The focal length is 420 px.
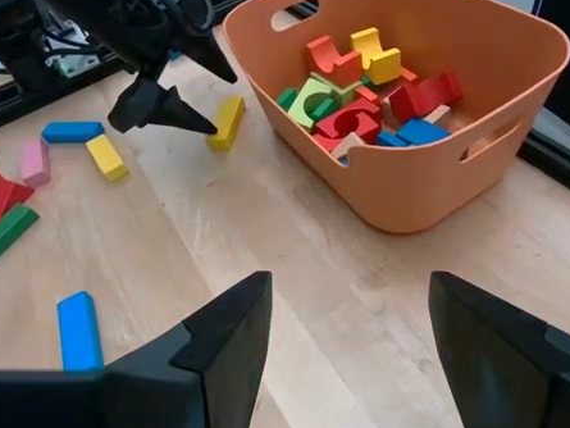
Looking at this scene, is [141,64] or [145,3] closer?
[145,3]

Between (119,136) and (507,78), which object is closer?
(507,78)

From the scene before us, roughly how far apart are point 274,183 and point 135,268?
0.500 ft

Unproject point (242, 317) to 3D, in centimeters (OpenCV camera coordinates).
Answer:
(-0.8, 1.9, 7.8)

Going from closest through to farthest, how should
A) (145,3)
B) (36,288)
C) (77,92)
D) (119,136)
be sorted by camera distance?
(145,3)
(36,288)
(119,136)
(77,92)

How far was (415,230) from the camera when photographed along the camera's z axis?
1.098ft

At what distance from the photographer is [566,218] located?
32.3cm

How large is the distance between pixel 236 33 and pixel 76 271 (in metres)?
0.271

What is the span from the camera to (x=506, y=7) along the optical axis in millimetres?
316

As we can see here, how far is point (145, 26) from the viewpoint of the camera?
383mm

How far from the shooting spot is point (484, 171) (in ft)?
1.028

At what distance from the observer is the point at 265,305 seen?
0.096 meters

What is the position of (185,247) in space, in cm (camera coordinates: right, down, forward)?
(-9.2, 3.1, 39.0)

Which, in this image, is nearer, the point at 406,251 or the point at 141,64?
the point at 406,251

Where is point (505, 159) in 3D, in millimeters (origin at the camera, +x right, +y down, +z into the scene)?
(177, -44, 322)

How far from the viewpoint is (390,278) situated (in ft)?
1.069

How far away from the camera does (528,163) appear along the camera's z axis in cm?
36.6

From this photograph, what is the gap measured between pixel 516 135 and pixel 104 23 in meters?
0.354

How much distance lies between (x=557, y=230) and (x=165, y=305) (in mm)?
328

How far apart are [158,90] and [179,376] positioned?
37.4cm

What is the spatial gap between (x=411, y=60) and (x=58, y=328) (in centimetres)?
42.4

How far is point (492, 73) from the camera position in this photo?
0.354 metres

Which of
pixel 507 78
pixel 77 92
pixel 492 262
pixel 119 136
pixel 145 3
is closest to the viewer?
pixel 492 262
